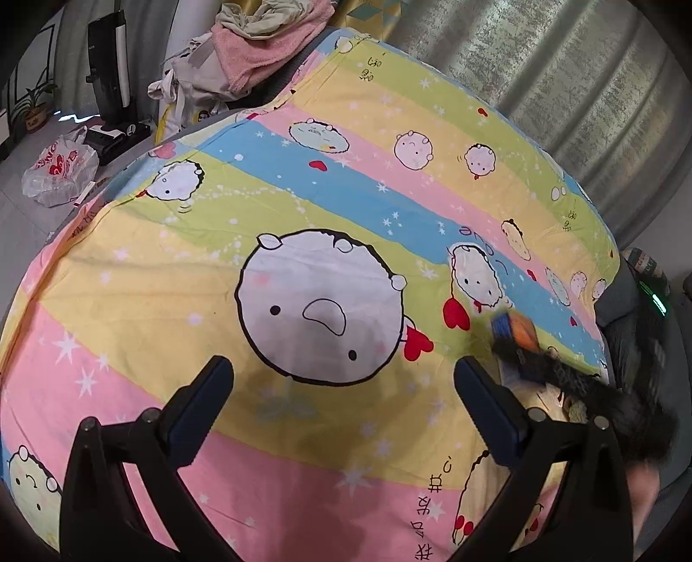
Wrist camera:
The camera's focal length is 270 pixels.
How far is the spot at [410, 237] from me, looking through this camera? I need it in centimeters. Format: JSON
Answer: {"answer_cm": 31.2}
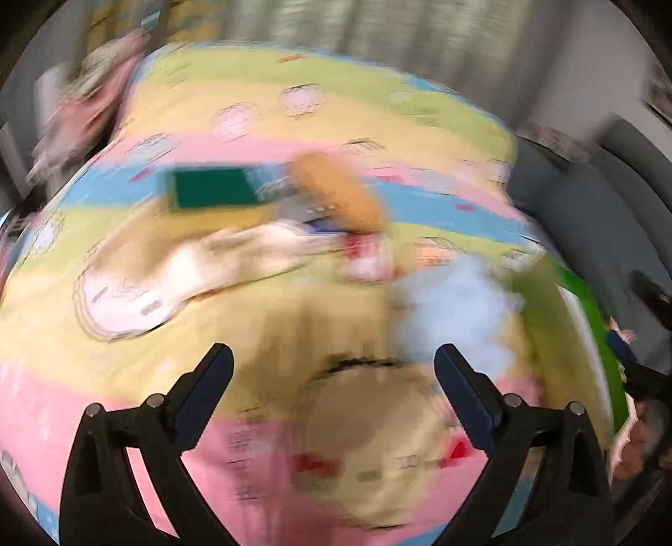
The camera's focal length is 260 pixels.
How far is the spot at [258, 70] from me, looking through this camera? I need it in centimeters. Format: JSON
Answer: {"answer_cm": 38.3}
